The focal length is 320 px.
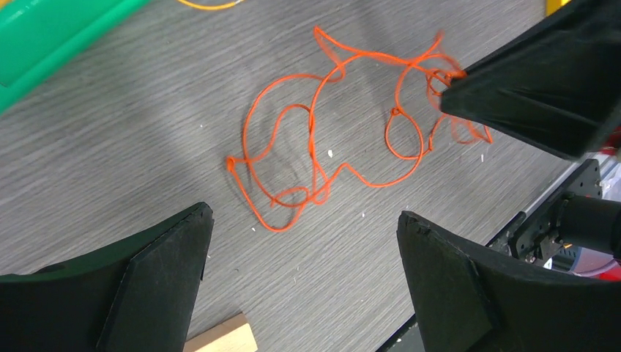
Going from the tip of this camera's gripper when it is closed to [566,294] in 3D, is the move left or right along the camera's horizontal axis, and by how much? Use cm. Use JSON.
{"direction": "right", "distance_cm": 4.6}

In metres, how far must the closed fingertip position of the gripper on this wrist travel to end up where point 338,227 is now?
0.114

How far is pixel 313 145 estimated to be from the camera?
0.237 metres

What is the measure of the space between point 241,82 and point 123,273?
6.08 inches

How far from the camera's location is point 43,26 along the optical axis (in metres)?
0.127

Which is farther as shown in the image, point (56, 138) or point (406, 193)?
point (406, 193)

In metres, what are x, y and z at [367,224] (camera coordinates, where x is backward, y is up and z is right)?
(-0.271, -0.041, 0.049)

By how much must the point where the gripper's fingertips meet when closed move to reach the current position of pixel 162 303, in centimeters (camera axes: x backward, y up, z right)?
(5.1, -2.1, -4.3)

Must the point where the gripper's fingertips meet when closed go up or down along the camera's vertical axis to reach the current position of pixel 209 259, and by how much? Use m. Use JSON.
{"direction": "down", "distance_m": 0.037}

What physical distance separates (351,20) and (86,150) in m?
0.197

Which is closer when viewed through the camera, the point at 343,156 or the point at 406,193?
the point at 343,156

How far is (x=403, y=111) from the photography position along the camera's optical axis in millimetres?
273

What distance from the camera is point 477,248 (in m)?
0.095

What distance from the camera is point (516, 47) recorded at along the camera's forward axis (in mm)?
170

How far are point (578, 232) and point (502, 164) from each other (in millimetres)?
137

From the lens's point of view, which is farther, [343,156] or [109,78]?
[343,156]

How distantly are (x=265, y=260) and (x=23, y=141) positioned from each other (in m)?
0.156

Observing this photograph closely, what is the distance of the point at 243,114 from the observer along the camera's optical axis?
0.689 feet

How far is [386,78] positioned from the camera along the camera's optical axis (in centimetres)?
26.0

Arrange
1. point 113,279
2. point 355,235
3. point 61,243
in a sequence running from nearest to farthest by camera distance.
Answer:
point 113,279, point 61,243, point 355,235

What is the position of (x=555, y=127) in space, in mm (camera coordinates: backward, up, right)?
(-168, 26, 131)

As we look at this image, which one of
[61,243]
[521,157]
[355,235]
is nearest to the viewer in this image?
[61,243]

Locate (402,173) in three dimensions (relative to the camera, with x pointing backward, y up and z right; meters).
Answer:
(-0.282, 0.003, 0.082)

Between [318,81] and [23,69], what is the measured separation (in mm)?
163

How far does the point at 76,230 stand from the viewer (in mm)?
175

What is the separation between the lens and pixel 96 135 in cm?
17.4

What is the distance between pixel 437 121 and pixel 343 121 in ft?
0.341
